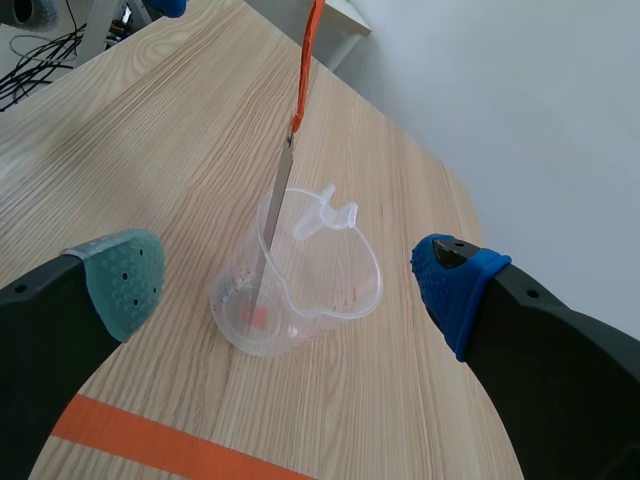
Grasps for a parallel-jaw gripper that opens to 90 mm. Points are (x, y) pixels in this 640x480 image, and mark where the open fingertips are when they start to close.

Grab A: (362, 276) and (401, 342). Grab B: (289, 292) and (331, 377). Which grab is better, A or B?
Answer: B

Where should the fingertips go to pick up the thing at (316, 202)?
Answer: [[251, 197], [287, 246]]

